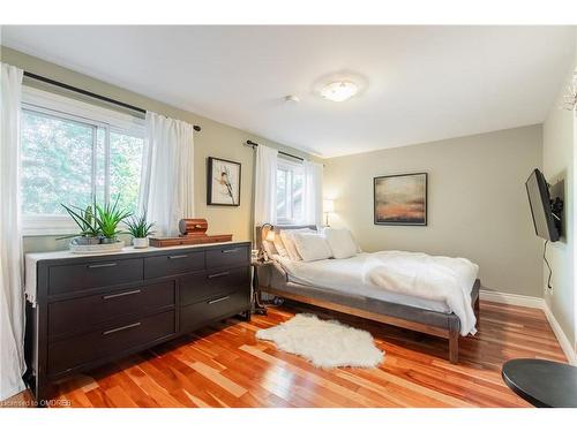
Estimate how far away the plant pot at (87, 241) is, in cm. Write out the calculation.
Edges: (71, 241), (101, 240)
True size ≈ 21.5 cm
Size in the image = √((101 - 71)² + (241 - 240)²) = 30 px
Focal length ≈ 270 px
Distance = focal length × true size / size in the image = 270 × 21.5 / 30 = 193.5 cm
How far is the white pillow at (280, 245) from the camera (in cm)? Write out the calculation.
Edges: (275, 232), (285, 256)
True size ≈ 33.1 cm
Size in the image = √((285 - 275)² + (256 - 232)²) = 26 px
Distance = focal length × true size / size in the image = 270 × 33.1 / 26 = 343.7 cm
